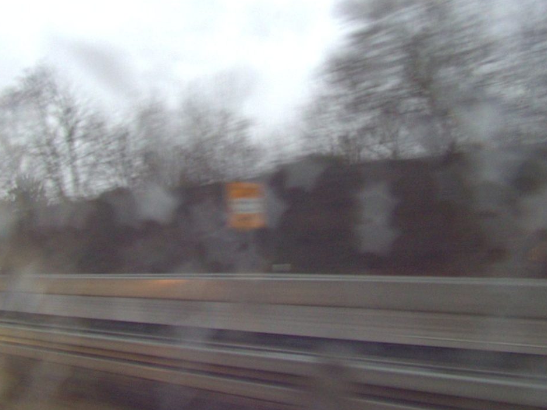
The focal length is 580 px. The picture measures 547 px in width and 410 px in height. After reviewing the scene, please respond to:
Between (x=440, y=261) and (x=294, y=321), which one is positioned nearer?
(x=294, y=321)

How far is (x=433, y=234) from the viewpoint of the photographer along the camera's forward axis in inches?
882

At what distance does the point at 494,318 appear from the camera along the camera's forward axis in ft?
10.9

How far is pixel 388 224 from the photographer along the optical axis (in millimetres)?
25109

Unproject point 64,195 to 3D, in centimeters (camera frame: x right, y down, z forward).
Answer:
(-1449, -69, 3960)

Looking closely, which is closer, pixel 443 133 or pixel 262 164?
pixel 443 133

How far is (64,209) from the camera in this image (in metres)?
38.9

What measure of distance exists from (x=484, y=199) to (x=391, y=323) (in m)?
19.0

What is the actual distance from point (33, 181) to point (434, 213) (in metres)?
33.1

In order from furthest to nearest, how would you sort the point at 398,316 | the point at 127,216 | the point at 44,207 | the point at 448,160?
the point at 44,207
the point at 127,216
the point at 448,160
the point at 398,316

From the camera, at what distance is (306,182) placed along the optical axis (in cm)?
2903

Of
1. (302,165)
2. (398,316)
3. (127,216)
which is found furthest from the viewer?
(127,216)

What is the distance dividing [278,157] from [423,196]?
784cm

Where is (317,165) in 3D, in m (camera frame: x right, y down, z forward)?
(1.88, -1.60, 25.60)

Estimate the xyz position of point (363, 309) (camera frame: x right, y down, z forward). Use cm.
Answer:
(55, 63, 365)

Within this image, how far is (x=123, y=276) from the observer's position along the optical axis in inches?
1256

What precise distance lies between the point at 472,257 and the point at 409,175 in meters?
3.72

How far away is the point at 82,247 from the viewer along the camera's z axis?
33858mm

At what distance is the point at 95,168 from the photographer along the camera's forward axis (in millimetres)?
32913

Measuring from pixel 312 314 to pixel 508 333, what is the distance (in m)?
1.24

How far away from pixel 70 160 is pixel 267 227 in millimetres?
17316

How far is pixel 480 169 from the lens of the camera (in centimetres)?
2433

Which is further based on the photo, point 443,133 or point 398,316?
point 443,133
